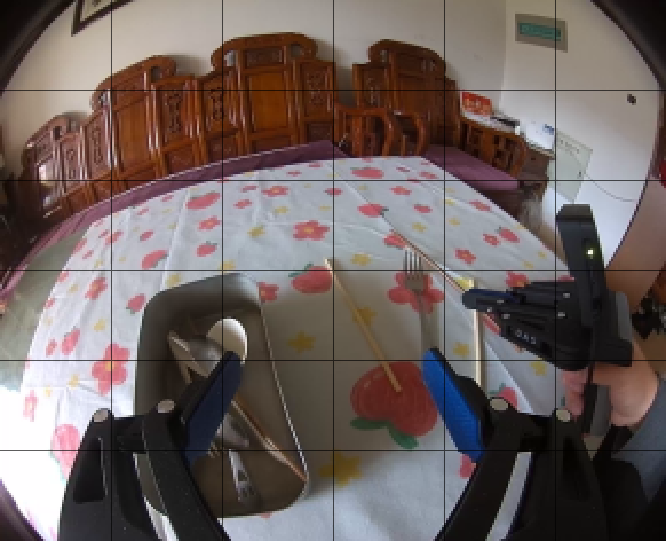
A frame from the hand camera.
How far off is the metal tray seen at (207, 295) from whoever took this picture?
About 240 millimetres.
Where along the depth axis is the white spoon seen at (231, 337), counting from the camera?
About 218 millimetres.
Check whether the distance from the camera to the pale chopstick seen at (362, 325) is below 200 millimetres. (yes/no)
No.
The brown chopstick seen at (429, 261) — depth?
About 334 millimetres.
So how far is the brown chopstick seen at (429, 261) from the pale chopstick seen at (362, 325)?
About 148 millimetres.
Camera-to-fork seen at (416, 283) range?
About 301 millimetres.
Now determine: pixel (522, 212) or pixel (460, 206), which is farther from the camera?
Pixel (522, 212).
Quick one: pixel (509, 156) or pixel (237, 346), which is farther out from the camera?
Pixel (509, 156).
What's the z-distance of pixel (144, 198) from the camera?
About 793 millimetres.
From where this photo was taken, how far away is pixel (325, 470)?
About 160 millimetres.
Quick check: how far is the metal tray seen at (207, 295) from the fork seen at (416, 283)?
About 238 millimetres.
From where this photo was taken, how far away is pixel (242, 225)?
About 398 millimetres.
